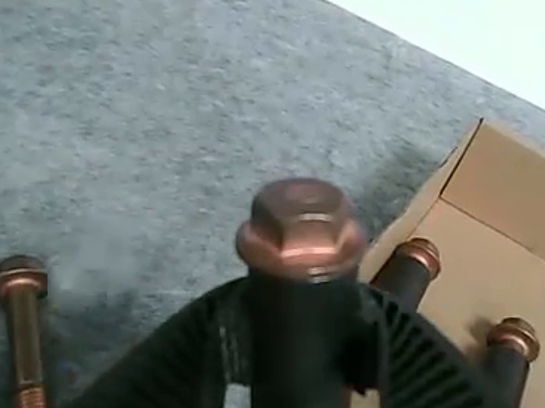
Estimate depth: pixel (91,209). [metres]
around 0.270 metres
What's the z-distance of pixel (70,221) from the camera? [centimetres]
around 26.3 centimetres
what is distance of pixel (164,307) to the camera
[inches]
around 9.6 inches
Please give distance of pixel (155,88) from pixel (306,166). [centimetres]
around 8.6 centimetres
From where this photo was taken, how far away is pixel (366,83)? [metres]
around 0.397 metres
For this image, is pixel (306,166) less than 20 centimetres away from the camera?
no
